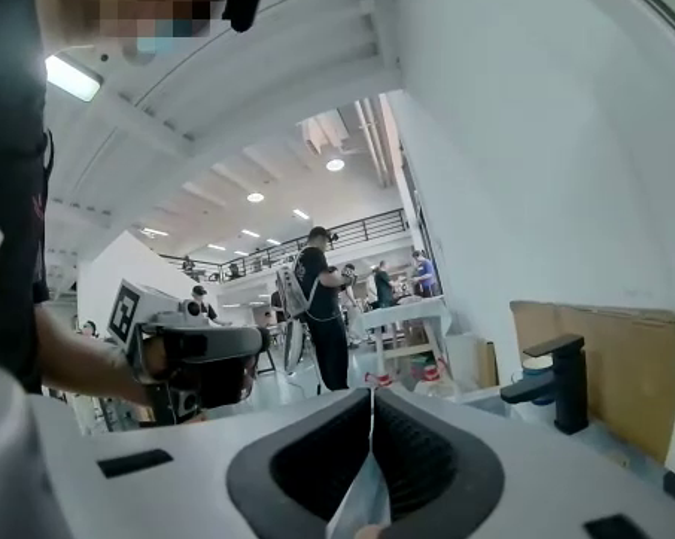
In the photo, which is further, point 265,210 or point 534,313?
point 265,210

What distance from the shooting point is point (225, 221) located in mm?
6590

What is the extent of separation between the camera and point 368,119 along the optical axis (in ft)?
16.08

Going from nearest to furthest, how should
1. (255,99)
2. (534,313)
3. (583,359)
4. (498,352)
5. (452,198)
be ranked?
(583,359), (534,313), (498,352), (452,198), (255,99)

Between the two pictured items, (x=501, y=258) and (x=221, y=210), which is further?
(x=221, y=210)

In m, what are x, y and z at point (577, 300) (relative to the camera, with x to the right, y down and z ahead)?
(0.491, 0.058, 0.303)

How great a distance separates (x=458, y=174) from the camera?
98.9cm

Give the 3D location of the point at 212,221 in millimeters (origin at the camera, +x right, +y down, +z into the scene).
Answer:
(-3828, -1478, 6582)

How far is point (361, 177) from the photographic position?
594.6cm

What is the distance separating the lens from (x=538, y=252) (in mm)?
443

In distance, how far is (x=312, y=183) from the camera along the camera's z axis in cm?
611.8

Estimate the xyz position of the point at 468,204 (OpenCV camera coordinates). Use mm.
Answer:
(620, -324, 947)

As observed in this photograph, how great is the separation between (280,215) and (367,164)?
2.81 m

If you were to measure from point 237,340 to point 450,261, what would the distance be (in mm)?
1809

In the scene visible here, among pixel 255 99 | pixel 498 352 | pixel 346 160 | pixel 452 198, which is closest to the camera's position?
pixel 498 352

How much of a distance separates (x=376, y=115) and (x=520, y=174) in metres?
5.55

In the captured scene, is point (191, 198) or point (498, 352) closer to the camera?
point (498, 352)

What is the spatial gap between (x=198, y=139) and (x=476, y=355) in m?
2.91

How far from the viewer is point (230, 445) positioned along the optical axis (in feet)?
0.19

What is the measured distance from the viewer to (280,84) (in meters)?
1.60

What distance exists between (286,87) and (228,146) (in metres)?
0.73

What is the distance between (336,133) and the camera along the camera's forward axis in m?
5.33

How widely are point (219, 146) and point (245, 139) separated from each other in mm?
283
